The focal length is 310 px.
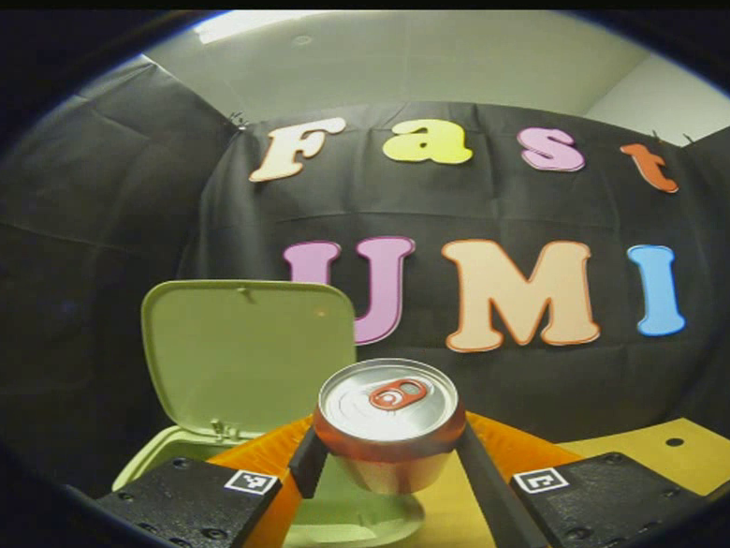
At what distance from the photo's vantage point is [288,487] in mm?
72

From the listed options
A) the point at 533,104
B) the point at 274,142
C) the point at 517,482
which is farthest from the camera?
the point at 533,104

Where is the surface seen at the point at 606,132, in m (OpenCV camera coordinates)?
(0.744, -0.553, 0.599)

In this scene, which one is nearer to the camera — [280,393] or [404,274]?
[280,393]

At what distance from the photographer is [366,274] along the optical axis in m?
0.65

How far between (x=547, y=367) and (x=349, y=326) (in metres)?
0.51

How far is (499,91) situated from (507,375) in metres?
2.27

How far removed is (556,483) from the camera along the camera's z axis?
50mm

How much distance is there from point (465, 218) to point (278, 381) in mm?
551

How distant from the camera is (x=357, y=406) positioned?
0.12m

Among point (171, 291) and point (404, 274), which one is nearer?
point (171, 291)

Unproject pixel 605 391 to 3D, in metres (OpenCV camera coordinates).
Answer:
(0.552, 0.297, 0.462)

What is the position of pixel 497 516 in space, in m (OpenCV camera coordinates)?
(0.038, 0.083, 0.053)

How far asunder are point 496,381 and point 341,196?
622 mm

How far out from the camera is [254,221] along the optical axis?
77.6 cm

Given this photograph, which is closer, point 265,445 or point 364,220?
point 265,445

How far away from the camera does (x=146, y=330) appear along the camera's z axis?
0.21m

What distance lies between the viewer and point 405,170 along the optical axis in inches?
28.21

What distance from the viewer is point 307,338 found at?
253 mm

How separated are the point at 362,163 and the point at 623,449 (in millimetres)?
1107

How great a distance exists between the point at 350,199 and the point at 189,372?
23.38 inches

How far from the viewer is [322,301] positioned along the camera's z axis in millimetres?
257

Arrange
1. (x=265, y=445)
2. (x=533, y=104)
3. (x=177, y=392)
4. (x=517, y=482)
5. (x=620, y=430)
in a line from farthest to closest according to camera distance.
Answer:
(x=533, y=104) → (x=620, y=430) → (x=177, y=392) → (x=265, y=445) → (x=517, y=482)
